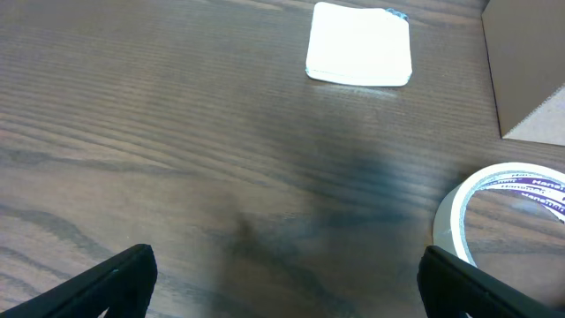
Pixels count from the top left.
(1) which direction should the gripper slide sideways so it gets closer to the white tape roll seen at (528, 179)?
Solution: Right.
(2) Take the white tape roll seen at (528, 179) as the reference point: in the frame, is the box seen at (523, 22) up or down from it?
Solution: Up.
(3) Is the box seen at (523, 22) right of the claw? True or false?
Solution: True.
